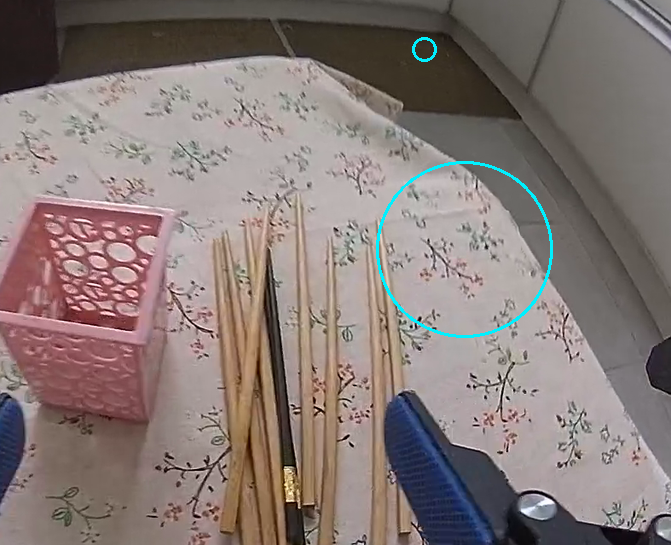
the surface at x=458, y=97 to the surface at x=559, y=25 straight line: 29.9 centimetres.
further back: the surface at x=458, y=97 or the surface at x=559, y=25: The surface at x=458, y=97.
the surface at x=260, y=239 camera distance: 37.7 centimetres.
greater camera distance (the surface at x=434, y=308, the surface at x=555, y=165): The surface at x=555, y=165.
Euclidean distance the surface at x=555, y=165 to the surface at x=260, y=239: 87.7 centimetres.
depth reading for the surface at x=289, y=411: 30.3 centimetres.
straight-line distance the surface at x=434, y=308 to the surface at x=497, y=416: 9.0 centimetres.
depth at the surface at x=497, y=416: 33.1 centimetres.
